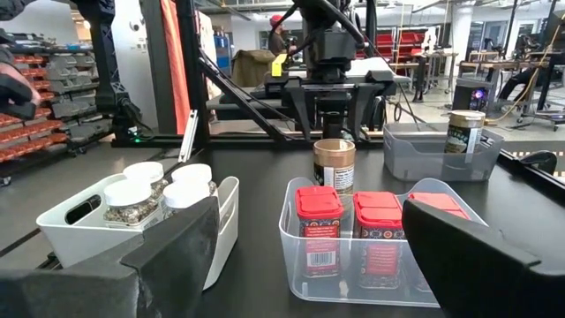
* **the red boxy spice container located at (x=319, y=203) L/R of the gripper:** right
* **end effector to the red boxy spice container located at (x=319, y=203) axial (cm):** 16.4
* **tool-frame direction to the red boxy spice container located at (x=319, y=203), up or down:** down
